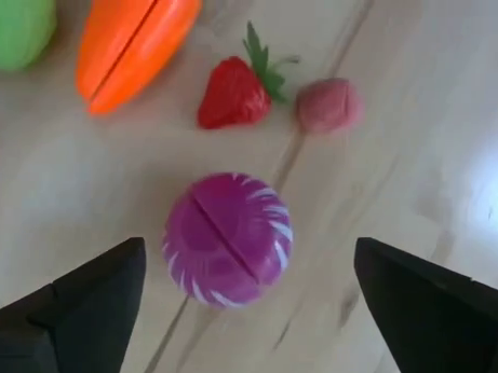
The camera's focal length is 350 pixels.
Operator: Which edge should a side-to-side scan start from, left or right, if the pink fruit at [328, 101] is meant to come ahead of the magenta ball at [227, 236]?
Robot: right
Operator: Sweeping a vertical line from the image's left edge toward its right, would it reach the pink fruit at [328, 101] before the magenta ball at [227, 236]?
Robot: no
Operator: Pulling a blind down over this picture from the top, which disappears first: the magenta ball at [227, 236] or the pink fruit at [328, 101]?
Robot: the pink fruit
